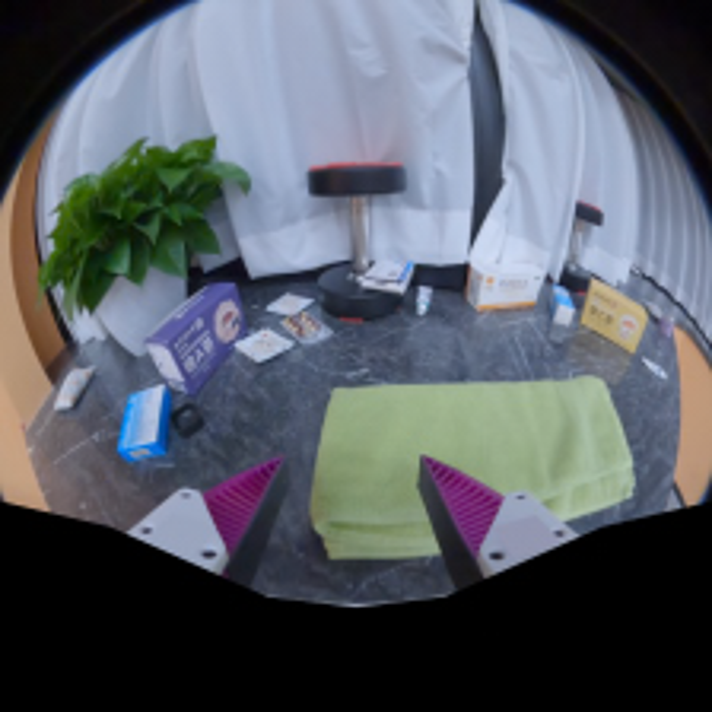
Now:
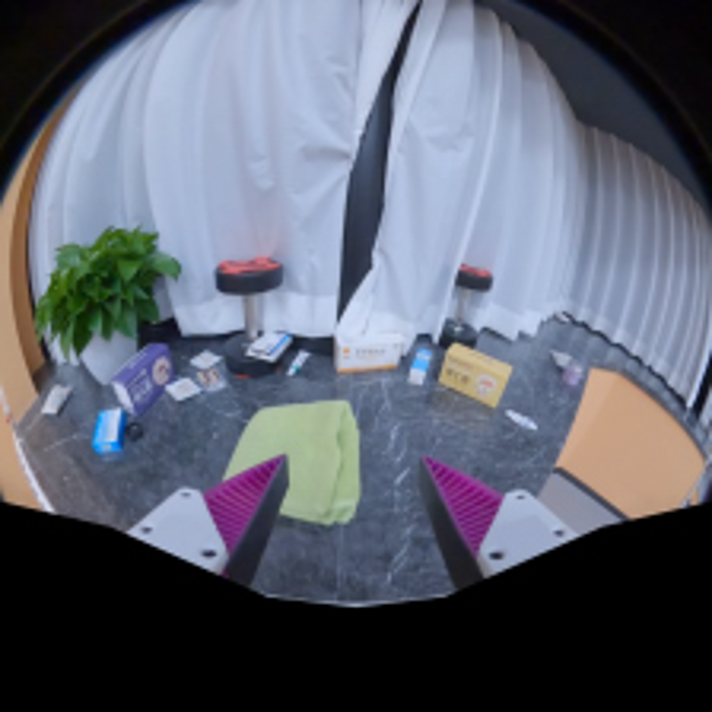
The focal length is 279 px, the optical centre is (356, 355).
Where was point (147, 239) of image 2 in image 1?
[200, 145]
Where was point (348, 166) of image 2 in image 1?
[464, 71]
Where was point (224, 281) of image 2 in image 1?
[326, 181]
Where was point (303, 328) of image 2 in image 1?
[428, 255]
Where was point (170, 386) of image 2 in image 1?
[242, 342]
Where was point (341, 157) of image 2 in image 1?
[458, 59]
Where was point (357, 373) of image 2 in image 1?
[499, 311]
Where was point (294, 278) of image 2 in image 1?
[416, 187]
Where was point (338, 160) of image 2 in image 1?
[456, 62]
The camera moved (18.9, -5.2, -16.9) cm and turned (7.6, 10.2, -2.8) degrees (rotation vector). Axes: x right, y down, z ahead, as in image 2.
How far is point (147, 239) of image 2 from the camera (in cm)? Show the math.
In image 1: (200, 145)
Lens distortion: too large to triangulate
Depth ≈ 46.0 cm
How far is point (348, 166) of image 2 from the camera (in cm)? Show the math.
In image 1: (464, 71)
Lens distortion: too large to triangulate
Depth ≈ 51.1 cm
